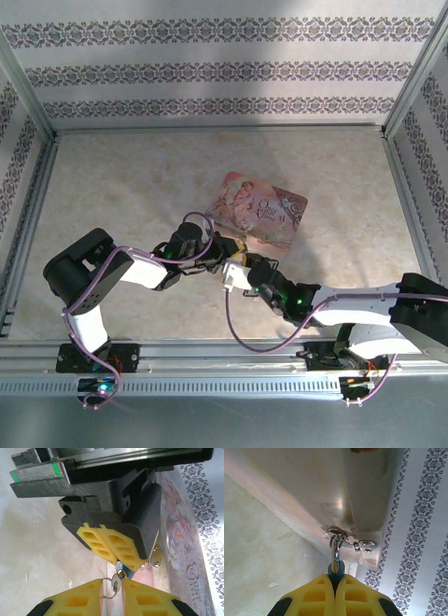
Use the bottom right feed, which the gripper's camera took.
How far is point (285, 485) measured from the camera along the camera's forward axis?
0.219 feet

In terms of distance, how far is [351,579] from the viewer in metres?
0.08

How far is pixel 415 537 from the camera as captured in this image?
0.57 meters

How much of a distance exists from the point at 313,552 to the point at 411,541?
1.720ft

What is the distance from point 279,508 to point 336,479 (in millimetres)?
59

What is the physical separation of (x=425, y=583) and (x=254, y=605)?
0.65 metres

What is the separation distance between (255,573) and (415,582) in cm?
64.1

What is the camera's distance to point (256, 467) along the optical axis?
0.06 m

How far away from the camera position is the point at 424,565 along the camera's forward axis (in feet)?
1.83

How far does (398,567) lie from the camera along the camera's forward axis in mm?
595

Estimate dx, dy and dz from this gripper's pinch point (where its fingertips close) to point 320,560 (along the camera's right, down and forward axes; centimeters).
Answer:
(-2.1, 1.0, 12.4)

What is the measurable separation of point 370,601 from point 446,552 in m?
0.64

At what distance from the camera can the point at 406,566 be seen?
584 mm

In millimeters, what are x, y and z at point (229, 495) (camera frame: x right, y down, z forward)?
(-60, -21, 77)

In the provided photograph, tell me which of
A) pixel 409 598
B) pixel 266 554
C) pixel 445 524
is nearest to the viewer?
pixel 266 554

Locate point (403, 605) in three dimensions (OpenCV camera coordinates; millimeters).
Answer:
(303, 311, 589)

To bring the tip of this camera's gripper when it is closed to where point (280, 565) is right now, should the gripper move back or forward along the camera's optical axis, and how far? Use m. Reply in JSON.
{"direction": "forward", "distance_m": 0.037}

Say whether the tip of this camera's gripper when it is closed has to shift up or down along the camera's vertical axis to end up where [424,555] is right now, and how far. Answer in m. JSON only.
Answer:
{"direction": "down", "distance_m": 0.058}

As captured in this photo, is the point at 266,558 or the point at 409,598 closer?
the point at 266,558

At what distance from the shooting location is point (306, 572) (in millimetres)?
181

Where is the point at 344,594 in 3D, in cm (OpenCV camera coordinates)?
(0.5, 3.0, 6.8)

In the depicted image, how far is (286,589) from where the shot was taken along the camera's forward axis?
0.15 metres

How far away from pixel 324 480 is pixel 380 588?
66.9 centimetres

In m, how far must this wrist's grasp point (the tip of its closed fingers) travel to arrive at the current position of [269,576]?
0.06

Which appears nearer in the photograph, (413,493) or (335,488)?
(335,488)

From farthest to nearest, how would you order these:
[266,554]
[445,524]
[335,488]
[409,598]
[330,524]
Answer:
[409,598], [445,524], [266,554], [330,524], [335,488]

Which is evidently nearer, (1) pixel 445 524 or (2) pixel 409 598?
(1) pixel 445 524
